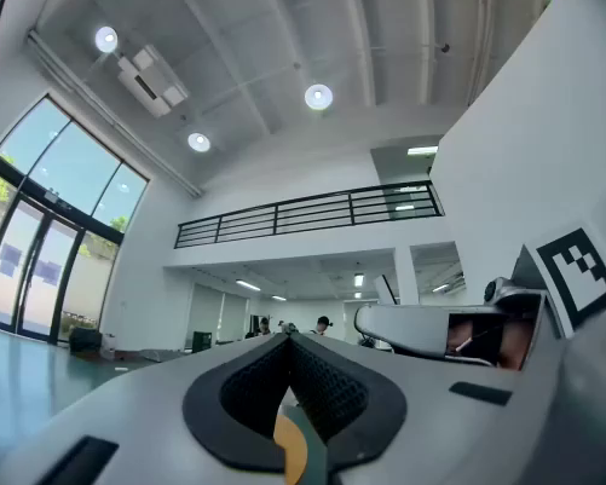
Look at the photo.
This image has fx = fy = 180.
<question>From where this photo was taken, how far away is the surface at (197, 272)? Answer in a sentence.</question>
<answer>The surface at (197, 272) sits 480 centimeters from the camera.</answer>
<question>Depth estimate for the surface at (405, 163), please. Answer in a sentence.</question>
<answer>Seen from the camera, the surface at (405, 163) lies at a depth of 452 centimeters.</answer>
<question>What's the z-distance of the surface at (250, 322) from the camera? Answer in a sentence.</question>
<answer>The distance from the camera to the surface at (250, 322) is 685 centimeters.</answer>
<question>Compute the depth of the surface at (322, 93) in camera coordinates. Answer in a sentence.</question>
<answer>In this image, the depth of the surface at (322, 93) is roughly 273 centimeters.</answer>
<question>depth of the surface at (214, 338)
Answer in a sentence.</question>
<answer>Seen from the camera, the surface at (214, 338) lies at a depth of 503 centimeters.</answer>
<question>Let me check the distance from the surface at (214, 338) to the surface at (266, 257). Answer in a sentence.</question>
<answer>The real-world distance between the surface at (214, 338) and the surface at (266, 257) is approximately 408 centimeters.</answer>
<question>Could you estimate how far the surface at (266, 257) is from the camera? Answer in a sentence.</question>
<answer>The camera sees the surface at (266, 257) at a depth of 303 centimeters.</answer>
